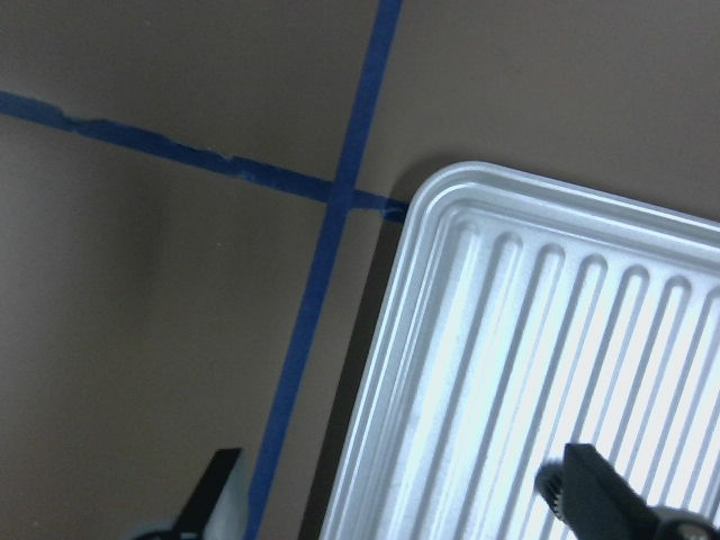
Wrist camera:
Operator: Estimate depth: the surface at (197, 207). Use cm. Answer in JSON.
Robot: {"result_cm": 24.0}
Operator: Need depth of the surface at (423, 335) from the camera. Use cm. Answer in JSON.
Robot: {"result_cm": 24.3}
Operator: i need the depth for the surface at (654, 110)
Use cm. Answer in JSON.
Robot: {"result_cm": 23.6}
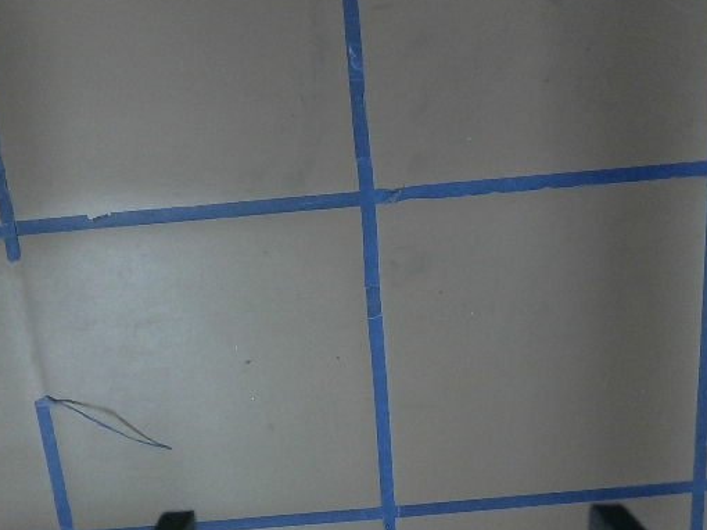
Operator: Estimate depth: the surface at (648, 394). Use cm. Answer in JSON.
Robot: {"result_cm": 47.9}
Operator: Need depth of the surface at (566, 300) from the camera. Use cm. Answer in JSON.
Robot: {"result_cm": 46.3}
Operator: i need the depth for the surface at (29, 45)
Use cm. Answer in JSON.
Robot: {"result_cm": 41.8}
